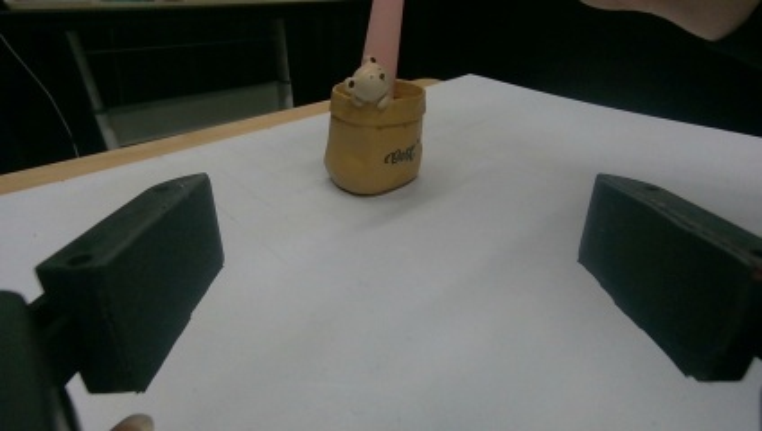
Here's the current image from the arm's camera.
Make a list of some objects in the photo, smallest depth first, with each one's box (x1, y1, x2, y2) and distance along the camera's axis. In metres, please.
- pink stick: [363, 0, 404, 83], 0.282 m
- brown ceramic pot: [323, 81, 426, 196], 0.301 m

